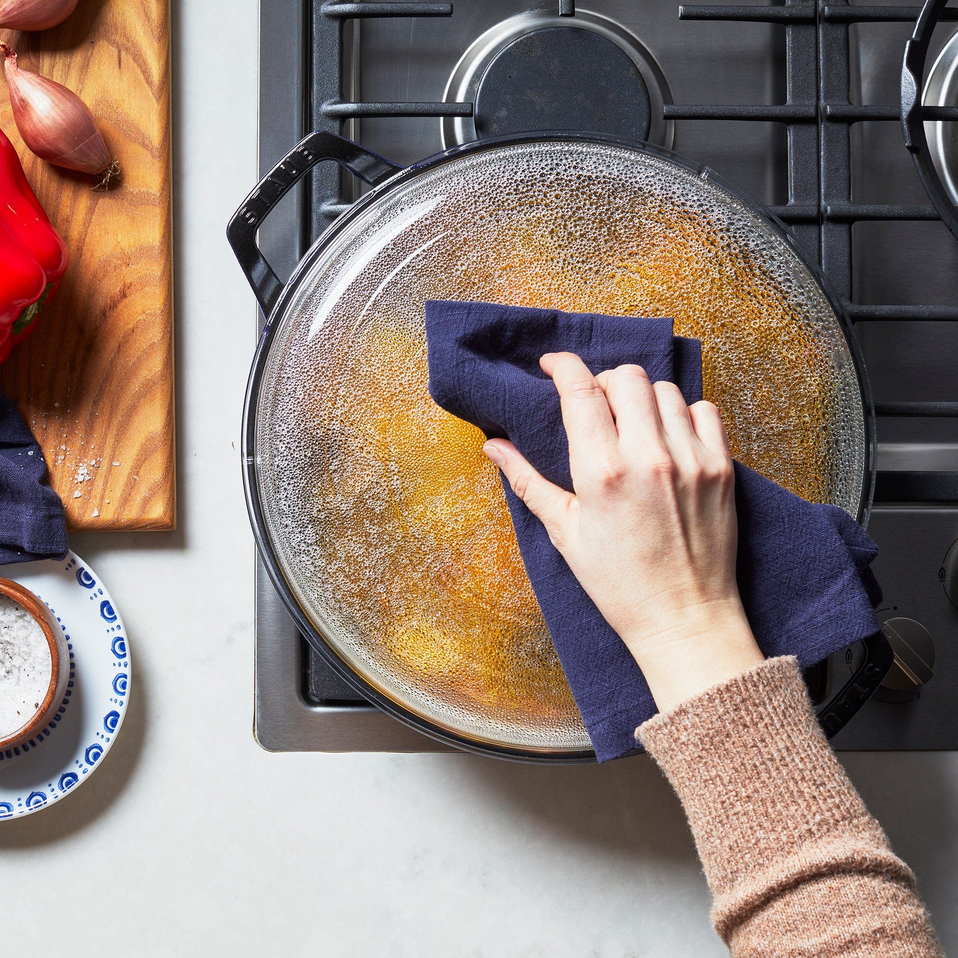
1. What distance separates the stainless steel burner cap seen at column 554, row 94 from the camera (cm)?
roughly 68.6 cm
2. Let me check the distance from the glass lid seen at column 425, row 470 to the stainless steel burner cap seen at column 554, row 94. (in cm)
roughly 23.0 cm
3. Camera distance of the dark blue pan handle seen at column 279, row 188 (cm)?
roughly 63.3 cm
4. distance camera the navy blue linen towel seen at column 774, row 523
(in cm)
roughly 55.7 cm
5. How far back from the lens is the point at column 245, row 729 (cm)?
roughly 74.8 cm
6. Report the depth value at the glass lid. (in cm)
roughly 60.3 cm
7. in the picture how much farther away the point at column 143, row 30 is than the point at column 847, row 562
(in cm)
roughly 15.9 cm
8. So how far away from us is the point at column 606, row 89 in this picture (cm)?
roughly 68.6 cm
